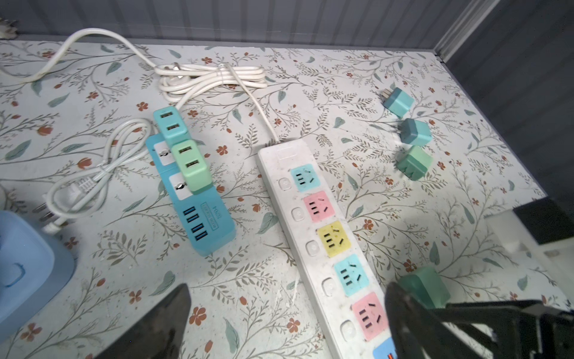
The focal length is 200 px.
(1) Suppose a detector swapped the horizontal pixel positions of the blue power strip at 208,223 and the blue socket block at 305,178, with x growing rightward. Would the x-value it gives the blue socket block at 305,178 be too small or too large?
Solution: too small
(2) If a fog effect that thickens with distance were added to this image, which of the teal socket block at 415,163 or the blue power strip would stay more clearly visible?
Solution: the blue power strip
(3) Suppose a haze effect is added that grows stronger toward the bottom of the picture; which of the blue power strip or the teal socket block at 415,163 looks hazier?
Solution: the blue power strip
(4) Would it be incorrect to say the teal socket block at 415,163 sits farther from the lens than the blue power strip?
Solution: no
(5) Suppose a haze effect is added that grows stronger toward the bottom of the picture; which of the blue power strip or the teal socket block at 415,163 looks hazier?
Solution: the blue power strip
